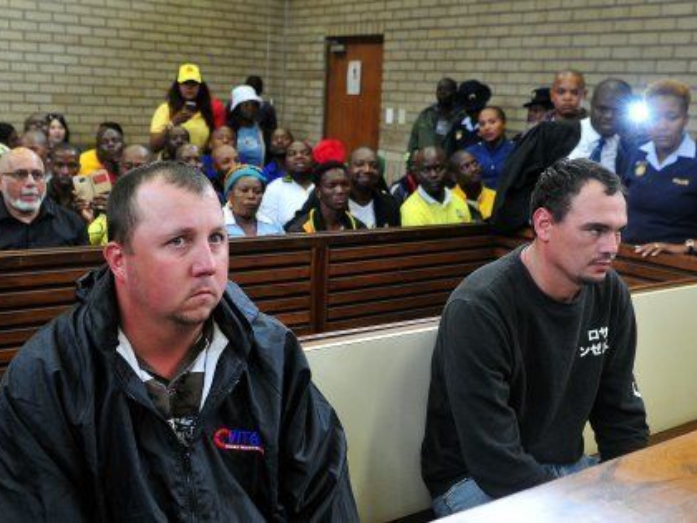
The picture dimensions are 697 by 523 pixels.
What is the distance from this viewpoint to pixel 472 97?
7138mm

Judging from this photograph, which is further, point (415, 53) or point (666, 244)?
point (415, 53)

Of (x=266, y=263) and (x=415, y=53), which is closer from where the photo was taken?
(x=266, y=263)

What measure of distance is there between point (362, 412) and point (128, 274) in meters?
0.93

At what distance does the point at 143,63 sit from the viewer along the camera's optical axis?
9.41m

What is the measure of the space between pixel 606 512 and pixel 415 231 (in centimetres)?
292

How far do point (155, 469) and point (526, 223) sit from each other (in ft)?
10.8

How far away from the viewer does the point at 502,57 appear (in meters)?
7.52

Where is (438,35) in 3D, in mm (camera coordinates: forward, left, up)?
(8236, -951, 2370)

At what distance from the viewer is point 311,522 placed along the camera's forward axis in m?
1.60

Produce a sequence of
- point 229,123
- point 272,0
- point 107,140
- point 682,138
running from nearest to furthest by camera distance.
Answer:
point 682,138, point 107,140, point 229,123, point 272,0

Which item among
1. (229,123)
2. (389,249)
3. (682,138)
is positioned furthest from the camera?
(229,123)

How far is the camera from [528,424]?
2096 mm

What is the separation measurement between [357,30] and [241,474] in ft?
27.4

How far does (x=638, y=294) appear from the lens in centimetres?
281

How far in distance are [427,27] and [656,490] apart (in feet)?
24.7

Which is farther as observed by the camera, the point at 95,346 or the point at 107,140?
the point at 107,140

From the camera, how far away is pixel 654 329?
114 inches

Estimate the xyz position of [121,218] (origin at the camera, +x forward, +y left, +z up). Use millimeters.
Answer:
(1508, 430, 82)

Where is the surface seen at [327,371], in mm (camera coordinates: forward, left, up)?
(2113, 55, -294)

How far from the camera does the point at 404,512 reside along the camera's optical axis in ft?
7.69

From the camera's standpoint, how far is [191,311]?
148cm

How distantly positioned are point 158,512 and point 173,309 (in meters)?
0.37
